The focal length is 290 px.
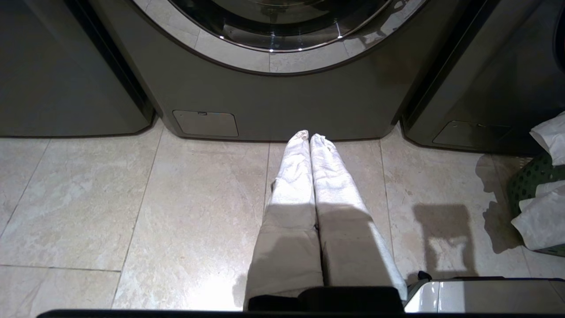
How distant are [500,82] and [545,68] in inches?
2.83

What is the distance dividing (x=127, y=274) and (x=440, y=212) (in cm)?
82.8

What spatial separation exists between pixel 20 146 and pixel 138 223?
47.8 centimetres

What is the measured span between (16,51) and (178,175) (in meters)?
0.435

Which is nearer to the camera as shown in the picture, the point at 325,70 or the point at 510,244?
the point at 325,70

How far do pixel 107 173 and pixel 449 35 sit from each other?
924mm

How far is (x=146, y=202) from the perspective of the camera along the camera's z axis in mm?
801

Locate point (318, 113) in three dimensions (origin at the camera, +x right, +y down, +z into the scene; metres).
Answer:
(0.088, -0.130, 0.750)

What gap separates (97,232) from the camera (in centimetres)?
76.6

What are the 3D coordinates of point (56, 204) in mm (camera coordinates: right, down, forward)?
(-634, 113, 802)

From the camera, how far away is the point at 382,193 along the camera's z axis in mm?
813

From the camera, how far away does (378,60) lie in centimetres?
59.6

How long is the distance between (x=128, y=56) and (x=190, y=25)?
0.188 m

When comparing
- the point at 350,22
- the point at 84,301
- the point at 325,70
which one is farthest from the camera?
the point at 84,301

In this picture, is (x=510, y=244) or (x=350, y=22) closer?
(x=350, y=22)

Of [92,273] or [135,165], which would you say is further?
[135,165]

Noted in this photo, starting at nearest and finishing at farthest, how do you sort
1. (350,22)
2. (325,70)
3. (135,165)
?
(350,22) → (325,70) → (135,165)

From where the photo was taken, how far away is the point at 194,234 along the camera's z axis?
0.762 m

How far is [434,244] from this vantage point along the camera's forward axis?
0.747 metres

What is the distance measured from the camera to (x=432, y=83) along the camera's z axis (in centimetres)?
70.3

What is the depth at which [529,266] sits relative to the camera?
723 mm

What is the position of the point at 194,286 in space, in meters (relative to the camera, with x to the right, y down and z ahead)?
(-0.217, 0.296, 0.702)

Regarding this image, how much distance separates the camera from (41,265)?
2.387ft
